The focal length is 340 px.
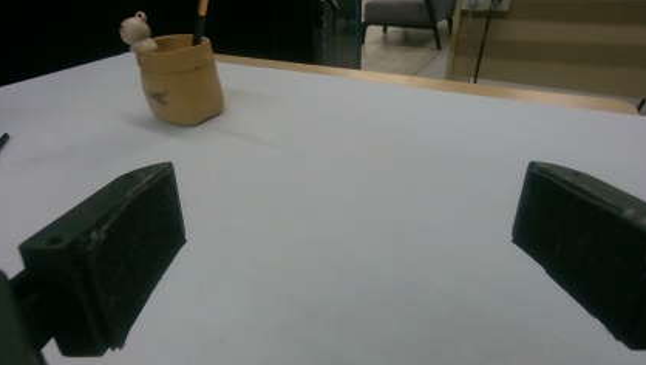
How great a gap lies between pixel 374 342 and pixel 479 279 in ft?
0.224

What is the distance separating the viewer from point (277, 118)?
1.200 ft

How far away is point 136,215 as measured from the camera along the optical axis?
0.072 m

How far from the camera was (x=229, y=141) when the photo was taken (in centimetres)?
32.6

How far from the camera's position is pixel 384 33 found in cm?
389.2

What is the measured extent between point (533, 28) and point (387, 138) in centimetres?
132.0

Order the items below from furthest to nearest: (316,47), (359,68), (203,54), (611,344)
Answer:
1. (359,68)
2. (316,47)
3. (203,54)
4. (611,344)

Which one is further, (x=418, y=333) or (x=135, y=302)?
(x=418, y=333)

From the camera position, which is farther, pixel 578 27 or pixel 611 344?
pixel 578 27

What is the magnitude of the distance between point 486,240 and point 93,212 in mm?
198

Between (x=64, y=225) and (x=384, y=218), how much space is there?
0.184 meters

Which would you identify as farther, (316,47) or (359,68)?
(359,68)

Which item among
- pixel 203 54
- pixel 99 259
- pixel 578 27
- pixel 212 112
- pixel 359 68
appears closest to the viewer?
pixel 99 259

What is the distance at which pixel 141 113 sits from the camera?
0.396 meters

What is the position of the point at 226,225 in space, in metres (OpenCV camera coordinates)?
(-0.065, 0.029, 0.227)

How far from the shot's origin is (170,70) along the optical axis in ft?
1.051

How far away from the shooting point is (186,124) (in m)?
0.354

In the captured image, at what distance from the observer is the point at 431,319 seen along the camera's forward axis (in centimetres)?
16.0

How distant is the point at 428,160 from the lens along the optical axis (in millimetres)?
277

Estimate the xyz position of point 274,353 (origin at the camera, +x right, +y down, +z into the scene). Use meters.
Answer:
(-0.022, 0.077, 0.152)

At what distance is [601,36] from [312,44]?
111.9cm

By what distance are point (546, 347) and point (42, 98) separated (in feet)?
1.973

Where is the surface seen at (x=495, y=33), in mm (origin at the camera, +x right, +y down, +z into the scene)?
(691, -599, 1335)
